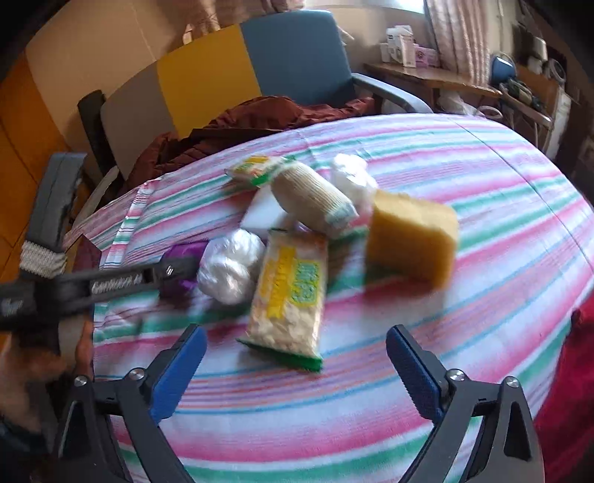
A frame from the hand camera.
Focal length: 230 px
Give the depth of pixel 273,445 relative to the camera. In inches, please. The depth is 4.5 inches.
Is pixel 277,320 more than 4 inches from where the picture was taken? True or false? true
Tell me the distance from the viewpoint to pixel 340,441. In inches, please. Close to 4.3 inches.
